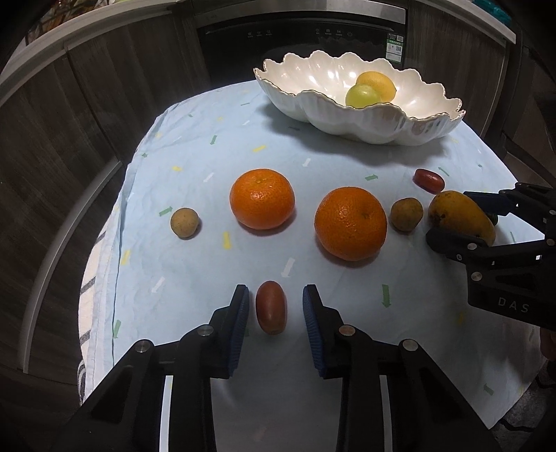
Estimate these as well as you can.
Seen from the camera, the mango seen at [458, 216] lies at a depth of 11.1 cm.
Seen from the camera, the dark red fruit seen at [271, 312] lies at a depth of 11.1 cm.
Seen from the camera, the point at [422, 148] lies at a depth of 20.1 cm.
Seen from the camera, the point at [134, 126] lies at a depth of 39.8 cm.
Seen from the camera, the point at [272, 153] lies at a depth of 20.7 cm.
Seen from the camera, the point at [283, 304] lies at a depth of 11.8 cm.
